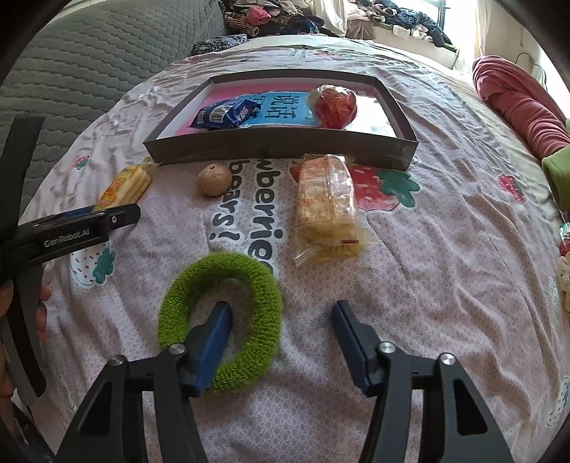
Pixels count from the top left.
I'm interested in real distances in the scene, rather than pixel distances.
the spot at pixel <388, 161>–the spot at pixel <131, 195> distance: 262 mm
the spot at pixel <131, 195> distance to camera: 180 mm
camera depth of the spot at pixel <292, 230>: 156 mm
the spot at pixel <128, 176> camera depth: 177 mm
the spot at pixel <388, 161> distance from viewpoint: 187 mm
